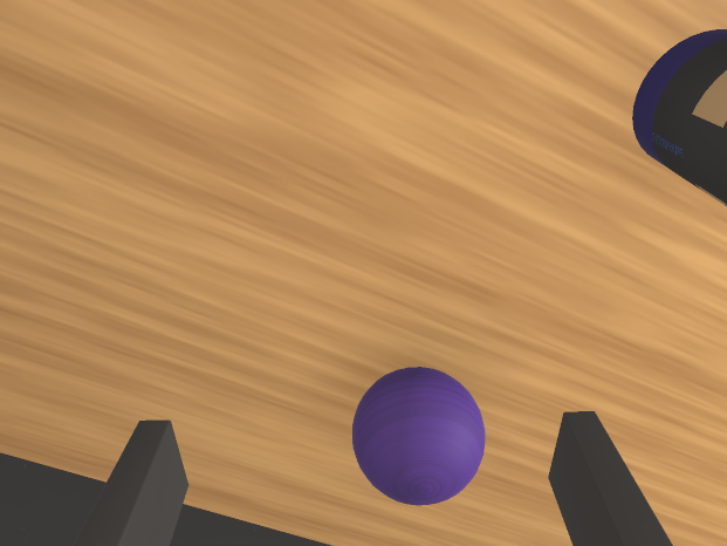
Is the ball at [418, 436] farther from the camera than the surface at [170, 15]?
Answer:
Yes
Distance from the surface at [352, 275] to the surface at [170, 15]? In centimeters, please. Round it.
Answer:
Best guess: 11 centimeters.
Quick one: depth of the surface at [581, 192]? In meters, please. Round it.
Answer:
Roughly 0.21 meters from the viewpoint.
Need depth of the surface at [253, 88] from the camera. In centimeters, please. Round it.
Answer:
The depth is 19 centimeters.
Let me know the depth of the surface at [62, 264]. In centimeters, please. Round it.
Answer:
That's 22 centimeters.
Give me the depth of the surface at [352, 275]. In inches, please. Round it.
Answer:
Approximately 9 inches.
